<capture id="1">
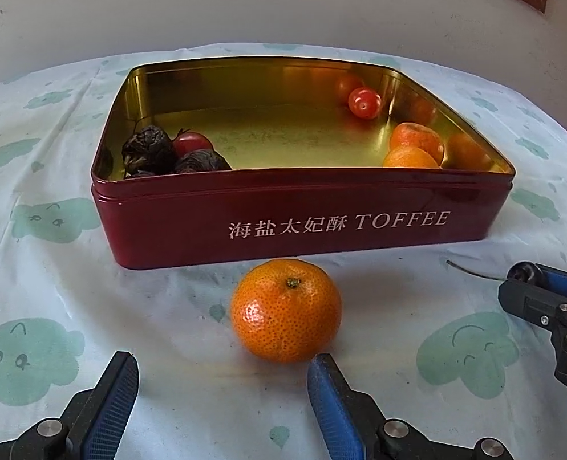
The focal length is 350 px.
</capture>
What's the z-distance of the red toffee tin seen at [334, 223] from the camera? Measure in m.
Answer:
0.167 meters
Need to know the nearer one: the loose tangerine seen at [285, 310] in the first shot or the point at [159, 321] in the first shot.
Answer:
the loose tangerine seen at [285, 310] in the first shot
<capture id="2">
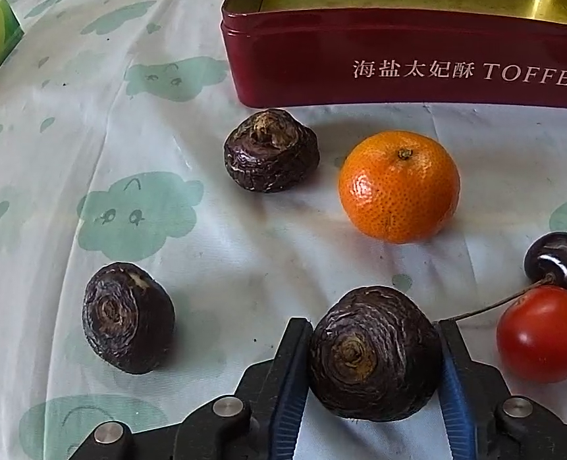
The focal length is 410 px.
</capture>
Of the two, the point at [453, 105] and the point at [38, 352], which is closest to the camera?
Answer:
the point at [38, 352]
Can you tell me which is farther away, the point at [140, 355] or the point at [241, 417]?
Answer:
the point at [140, 355]
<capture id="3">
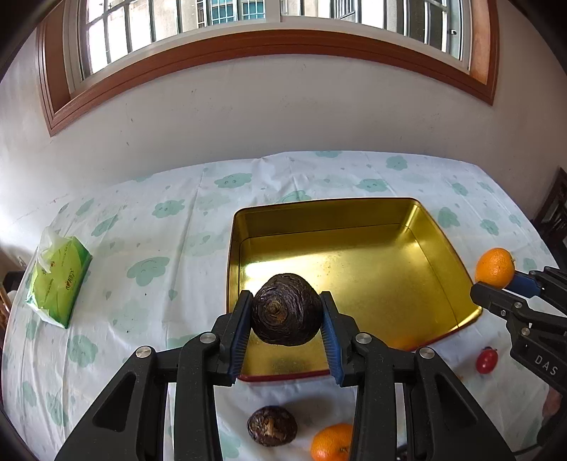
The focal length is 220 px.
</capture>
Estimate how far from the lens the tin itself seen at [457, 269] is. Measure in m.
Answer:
0.181 meters
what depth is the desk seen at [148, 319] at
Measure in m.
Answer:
0.197 meters
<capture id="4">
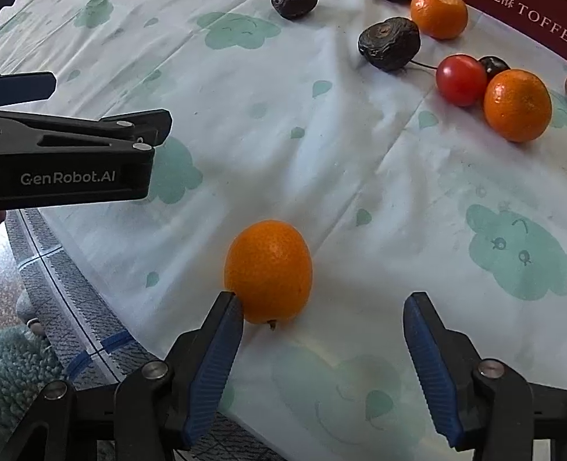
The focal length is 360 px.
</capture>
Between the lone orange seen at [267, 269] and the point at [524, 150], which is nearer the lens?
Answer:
the lone orange seen at [267, 269]
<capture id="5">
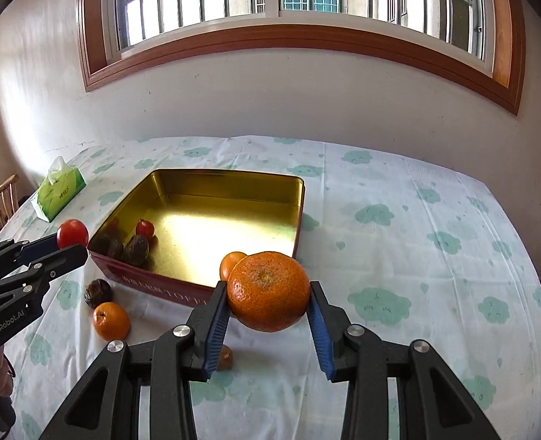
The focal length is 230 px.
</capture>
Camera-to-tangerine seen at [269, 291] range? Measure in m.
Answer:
0.097 meters
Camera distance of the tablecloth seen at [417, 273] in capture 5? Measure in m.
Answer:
0.230 meters
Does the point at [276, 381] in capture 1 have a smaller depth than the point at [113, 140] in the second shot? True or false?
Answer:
true
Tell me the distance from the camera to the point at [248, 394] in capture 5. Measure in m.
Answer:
0.148 meters
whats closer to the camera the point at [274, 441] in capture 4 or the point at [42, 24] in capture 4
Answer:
the point at [274, 441] in capture 4
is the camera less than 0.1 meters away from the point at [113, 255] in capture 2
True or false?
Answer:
false
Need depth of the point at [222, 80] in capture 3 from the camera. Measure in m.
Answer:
0.399 meters
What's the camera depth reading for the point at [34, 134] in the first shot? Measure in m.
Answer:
0.260 meters
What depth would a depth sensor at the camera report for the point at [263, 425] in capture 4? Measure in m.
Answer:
0.131 meters
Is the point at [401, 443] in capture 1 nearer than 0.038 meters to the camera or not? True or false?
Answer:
false
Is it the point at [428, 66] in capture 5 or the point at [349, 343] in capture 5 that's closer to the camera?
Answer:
the point at [349, 343] in capture 5
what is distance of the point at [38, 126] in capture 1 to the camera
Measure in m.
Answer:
0.271 meters
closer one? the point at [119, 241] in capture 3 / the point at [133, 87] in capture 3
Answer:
the point at [119, 241] in capture 3
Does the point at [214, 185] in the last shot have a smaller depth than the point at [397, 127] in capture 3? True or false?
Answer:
true
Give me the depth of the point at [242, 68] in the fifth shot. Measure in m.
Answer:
0.518 meters
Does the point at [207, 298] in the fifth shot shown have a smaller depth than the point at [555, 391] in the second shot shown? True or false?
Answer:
false
